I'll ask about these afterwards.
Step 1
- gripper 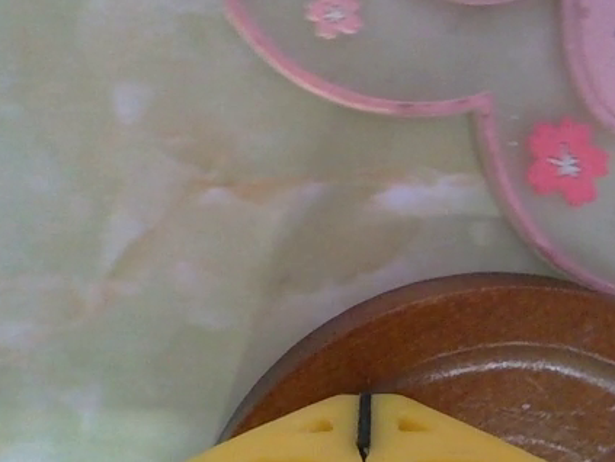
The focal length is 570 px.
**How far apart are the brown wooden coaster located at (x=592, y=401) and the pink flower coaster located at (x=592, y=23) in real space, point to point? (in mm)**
approx. 67 mm

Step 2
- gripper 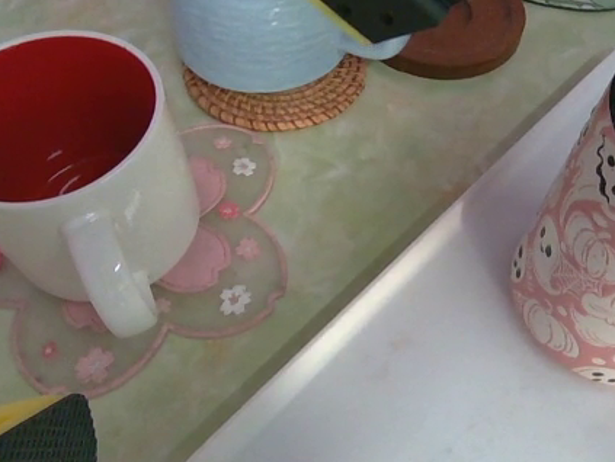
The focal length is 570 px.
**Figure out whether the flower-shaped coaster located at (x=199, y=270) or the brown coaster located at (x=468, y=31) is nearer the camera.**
the flower-shaped coaster

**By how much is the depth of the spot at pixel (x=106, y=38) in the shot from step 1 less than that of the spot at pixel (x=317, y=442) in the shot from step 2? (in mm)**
130 mm

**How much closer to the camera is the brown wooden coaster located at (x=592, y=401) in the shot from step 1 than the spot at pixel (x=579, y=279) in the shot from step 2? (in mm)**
94 mm

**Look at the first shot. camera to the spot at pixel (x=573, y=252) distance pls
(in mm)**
approx. 100 mm

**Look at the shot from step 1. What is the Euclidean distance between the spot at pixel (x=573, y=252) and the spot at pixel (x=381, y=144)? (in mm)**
approx. 40 mm

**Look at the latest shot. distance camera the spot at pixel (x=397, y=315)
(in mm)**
approx. 252 mm

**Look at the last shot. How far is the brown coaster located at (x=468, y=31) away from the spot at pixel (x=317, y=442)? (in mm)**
approx. 254 mm

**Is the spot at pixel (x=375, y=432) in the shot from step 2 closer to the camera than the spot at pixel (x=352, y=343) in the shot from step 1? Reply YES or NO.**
NO

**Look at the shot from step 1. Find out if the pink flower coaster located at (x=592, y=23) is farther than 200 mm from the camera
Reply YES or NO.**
NO

